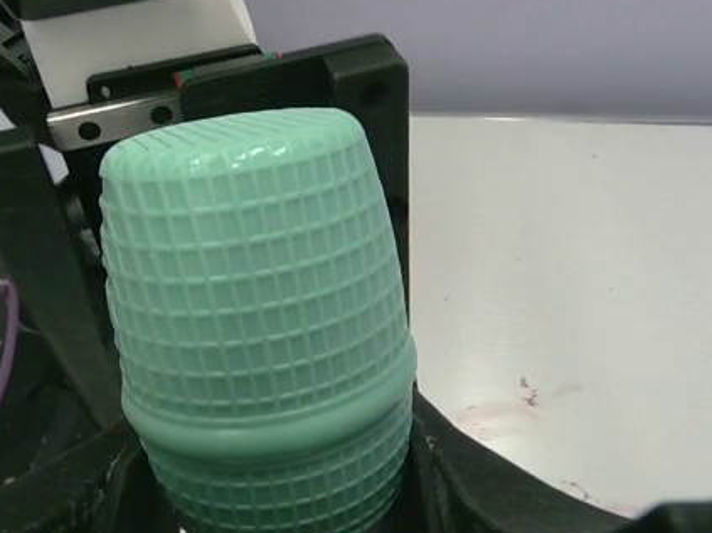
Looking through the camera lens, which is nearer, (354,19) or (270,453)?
(270,453)

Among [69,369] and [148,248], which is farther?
[69,369]

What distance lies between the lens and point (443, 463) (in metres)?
0.092

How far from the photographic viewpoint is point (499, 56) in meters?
0.692

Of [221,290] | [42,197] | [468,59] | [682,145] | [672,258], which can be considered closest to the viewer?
[221,290]

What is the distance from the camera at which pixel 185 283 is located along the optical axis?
3.31 inches

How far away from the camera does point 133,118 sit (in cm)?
17.4

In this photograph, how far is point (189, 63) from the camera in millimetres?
177

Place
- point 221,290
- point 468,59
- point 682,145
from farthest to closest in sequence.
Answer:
point 468,59 > point 682,145 > point 221,290

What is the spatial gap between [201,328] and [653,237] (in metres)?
0.571

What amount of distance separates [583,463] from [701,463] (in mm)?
80

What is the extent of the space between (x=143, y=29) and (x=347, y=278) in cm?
11.5

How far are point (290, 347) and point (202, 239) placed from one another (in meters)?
0.018

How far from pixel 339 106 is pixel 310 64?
1.5 cm

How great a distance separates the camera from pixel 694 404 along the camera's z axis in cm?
49.1

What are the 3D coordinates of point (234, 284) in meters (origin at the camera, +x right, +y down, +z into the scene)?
(-0.016, 0.002, 0.084)

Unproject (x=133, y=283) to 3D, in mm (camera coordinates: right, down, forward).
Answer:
(-30, 2, 88)

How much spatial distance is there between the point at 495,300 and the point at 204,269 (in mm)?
492

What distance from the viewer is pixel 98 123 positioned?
0.173 meters

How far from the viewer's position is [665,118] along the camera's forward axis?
2.218 feet

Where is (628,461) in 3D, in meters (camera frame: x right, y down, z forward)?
(0.192, 0.138, 0.468)

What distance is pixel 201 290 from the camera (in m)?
0.084
